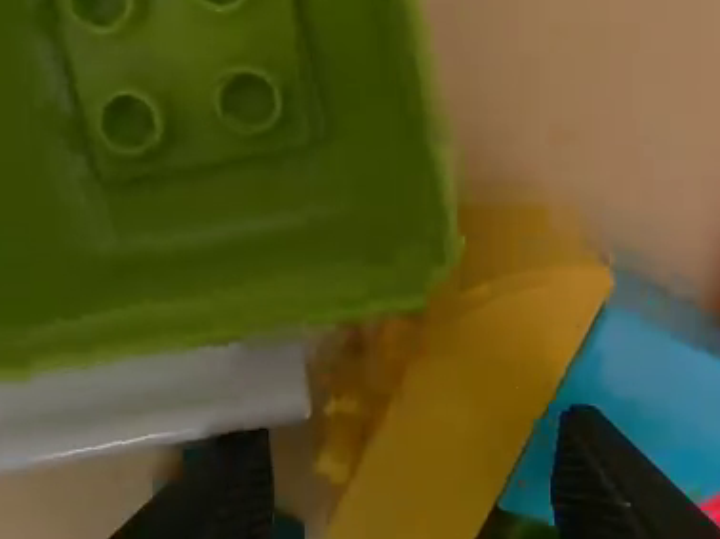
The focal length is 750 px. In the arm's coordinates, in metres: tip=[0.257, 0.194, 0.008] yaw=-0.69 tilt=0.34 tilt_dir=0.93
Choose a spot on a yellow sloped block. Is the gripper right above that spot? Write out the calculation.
Yellow sloped block: pixel (444, 452)
Spot straight below the gripper: (416, 435)
Offset right in the picture ≈ 0.003 m
Offset up in the picture ≈ -0.002 m
Picture right, in the arm's axes = (cos(yaw), sin(yaw)) = (cos(-0.69), sin(-0.69)) = (0.771, -0.637)
Picture up, in the arm's axes = (-sin(yaw), cos(yaw)) = (0.637, 0.771)
Move = offset right * picture right + offset up * picture up = 0.003 * (0.771, -0.637) + (-0.002) * (0.637, 0.771) = (0.001, -0.003) m
New position = tip + move = (0.257, 0.194) + (0.001, -0.003) = (0.258, 0.191) m
Distance to move = sqrt(0.001^2 + (-0.003)^2) = 0.003 m
Lined up (within 0.02 m)? 0.003 < 0.02, so yes
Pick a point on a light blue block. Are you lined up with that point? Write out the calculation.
Light blue block: pixel (661, 383)
Spot straight below the gripper: (416, 435)
Offset right in the picture ≈ 0.033 m
Offset up in the picture ≈ 0.007 m
Picture right, in the arm's axes = (cos(yaw), sin(yaw)) = (cos(-0.69), sin(-0.69)) = (0.771, -0.637)
Picture up, in the arm's axes = (-sin(yaw), cos(yaw)) = (0.637, 0.771)
Move = offset right * picture right + offset up * picture up = 0.033 * (0.771, -0.637) + 0.007 * (0.637, 0.771) = (0.030, -0.016) m
New position = tip + move = (0.257, 0.194) + (0.030, -0.016) = (0.287, 0.178) m
Distance to move = sqrt(0.030^2 + (-0.016)^2) = 0.034 m
Lined up (within 0.02 m)? 0.034 >= 0.02, so no
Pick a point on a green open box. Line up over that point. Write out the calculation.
Green open box: pixel (130, 101)
Spot straight below the gripper: (416, 435)
Offset right in the picture ≈ -0.043 m
Offset up in the picture ≈ 0.045 m
Picture right, in the arm's axes = (cos(yaw), sin(yaw)) = (cos(-0.69), sin(-0.69)) = (0.771, -0.637)
Picture up, in the arm's axes = (-sin(yaw), cos(yaw)) = (0.637, 0.771)
Move = offset right * picture right + offset up * picture up = -0.043 * (0.771, -0.637) + 0.045 * (0.637, 0.771) = (-0.004, 0.062) m
New position = tip + move = (0.257, 0.194) + (-0.004, 0.062) = (0.253, 0.256) m
Distance to move = sqrt((-0.004)^2 + 0.062^2) = 0.062 m
Lined up before the move (within 0.02 m)? 0.062 >= 0.02, so no
